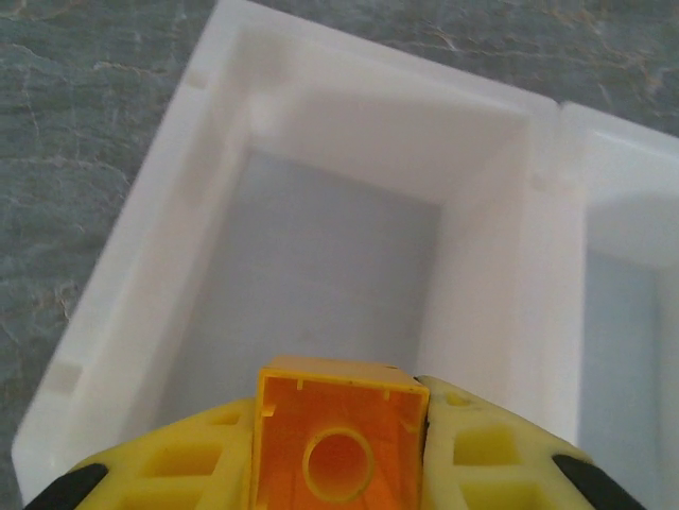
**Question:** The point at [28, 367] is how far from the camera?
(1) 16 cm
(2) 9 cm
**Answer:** (1) 16 cm

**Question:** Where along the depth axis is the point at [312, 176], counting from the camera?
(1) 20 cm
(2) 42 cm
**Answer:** (1) 20 cm

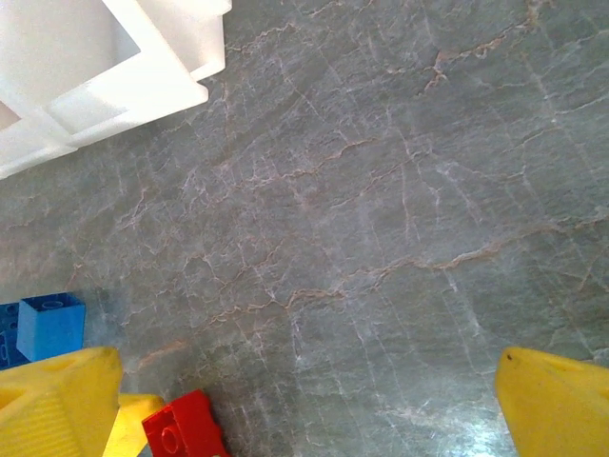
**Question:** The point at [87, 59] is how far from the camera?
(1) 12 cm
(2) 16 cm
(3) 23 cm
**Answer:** (3) 23 cm

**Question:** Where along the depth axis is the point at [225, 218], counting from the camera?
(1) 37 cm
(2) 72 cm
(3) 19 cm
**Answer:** (3) 19 cm

